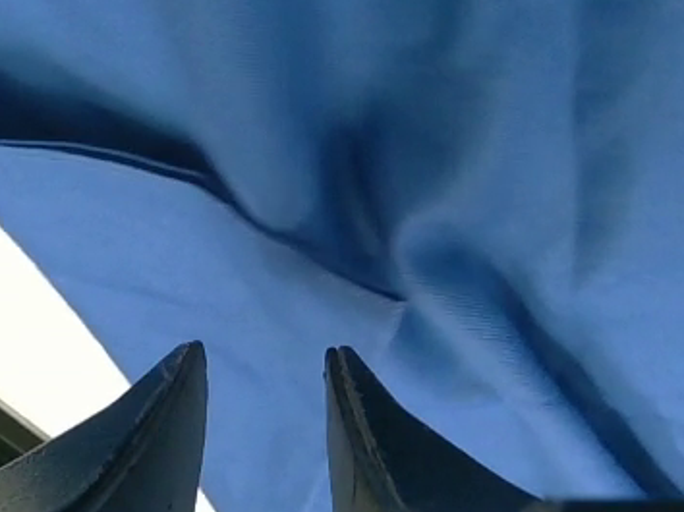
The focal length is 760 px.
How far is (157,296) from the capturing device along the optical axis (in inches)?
7.23

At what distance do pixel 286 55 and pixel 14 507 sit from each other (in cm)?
9.8

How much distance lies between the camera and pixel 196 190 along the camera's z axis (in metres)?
0.16

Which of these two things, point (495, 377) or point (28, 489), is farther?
point (495, 377)

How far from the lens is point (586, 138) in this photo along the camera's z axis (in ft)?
0.49

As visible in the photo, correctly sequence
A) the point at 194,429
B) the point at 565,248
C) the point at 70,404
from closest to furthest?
the point at 194,429 → the point at 565,248 → the point at 70,404

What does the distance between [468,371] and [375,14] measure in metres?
0.10

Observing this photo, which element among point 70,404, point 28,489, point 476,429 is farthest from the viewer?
point 70,404

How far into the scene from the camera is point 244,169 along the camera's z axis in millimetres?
155

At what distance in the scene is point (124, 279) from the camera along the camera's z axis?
18.0 cm

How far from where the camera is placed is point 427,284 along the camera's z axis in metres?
0.17

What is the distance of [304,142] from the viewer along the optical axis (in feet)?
0.50

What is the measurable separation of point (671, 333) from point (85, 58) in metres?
0.15

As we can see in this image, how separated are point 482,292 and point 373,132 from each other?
0.05 m

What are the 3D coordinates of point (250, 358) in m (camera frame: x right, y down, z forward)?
(-0.024, 0.027, 0.198)

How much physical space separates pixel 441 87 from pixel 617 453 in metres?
0.13

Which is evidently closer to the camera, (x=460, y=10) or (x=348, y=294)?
(x=460, y=10)

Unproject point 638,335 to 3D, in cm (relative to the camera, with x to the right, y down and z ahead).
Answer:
(7.1, 1.9, 18.6)

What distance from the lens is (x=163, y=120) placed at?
0.16m

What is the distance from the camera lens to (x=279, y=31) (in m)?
0.14

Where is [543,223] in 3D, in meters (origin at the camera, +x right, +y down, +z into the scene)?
(0.043, -0.007, 0.165)

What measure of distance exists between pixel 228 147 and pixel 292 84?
19mm

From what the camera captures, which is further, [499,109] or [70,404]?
[70,404]
